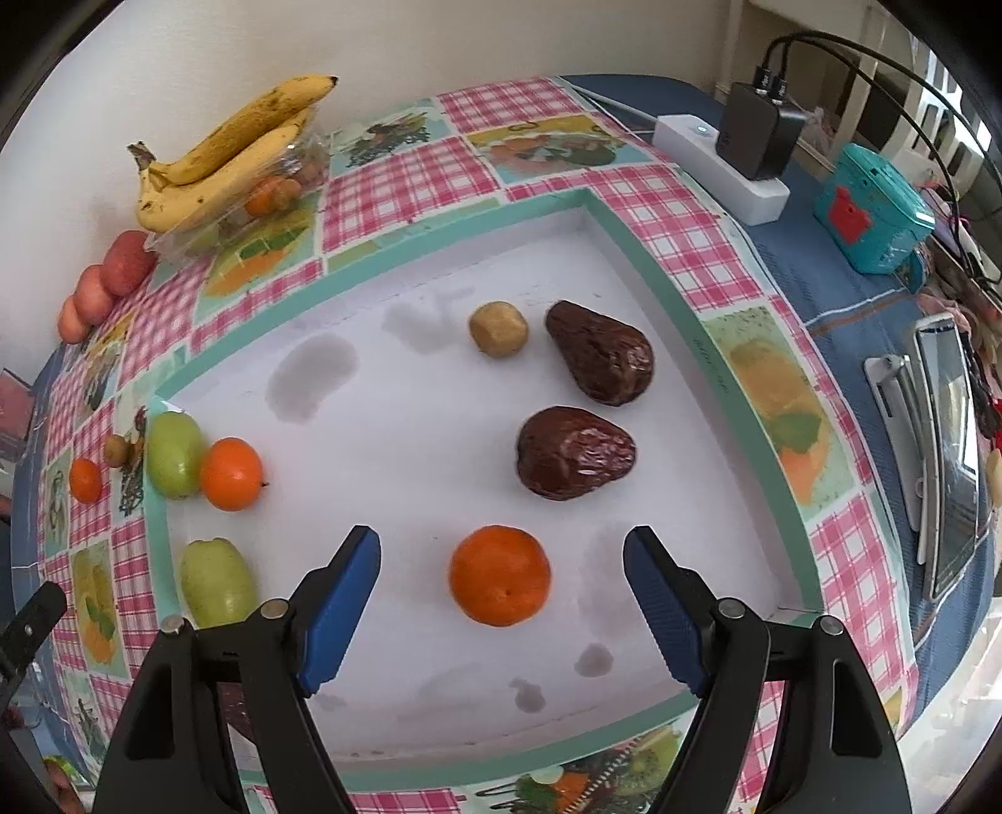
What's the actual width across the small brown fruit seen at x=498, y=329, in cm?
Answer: Around 2.4 centimeters across.
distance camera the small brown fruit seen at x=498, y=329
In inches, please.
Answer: Somewhere near 6.2 inches.
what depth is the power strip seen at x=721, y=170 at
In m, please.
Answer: Roughly 0.189 meters from the viewpoint.
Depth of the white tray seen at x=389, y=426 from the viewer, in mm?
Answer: 171 millimeters, roughly.
